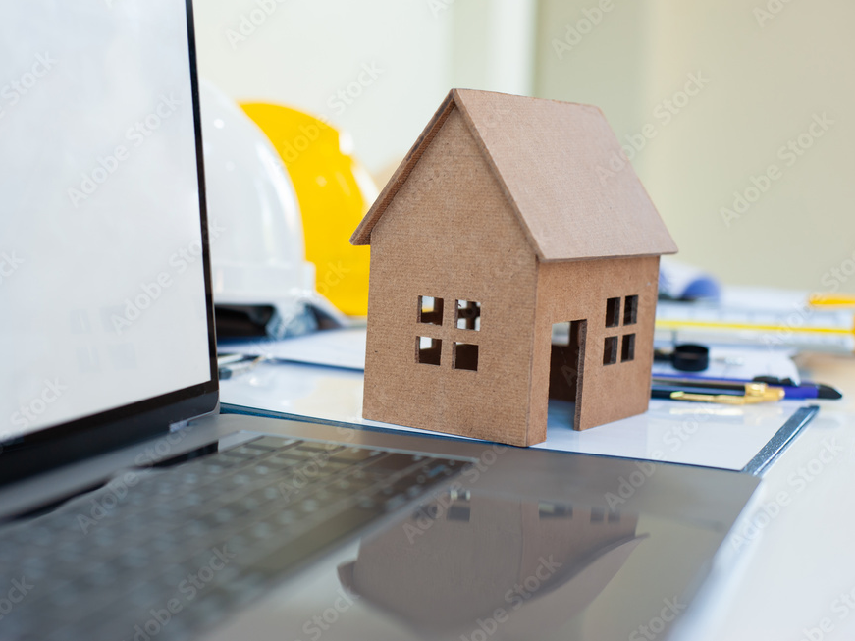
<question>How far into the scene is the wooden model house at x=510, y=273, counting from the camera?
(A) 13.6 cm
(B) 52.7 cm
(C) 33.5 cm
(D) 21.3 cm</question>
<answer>(B)</answer>
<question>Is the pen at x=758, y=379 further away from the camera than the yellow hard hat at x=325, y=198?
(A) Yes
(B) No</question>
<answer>(B)</answer>
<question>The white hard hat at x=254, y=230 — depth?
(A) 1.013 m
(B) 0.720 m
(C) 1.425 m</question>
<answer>(B)</answer>
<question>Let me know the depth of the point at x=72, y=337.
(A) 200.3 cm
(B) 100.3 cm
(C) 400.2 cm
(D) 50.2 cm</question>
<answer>(D)</answer>
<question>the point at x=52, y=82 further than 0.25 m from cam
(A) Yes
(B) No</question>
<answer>(A)</answer>
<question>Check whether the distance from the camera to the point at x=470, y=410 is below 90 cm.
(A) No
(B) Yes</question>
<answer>(B)</answer>
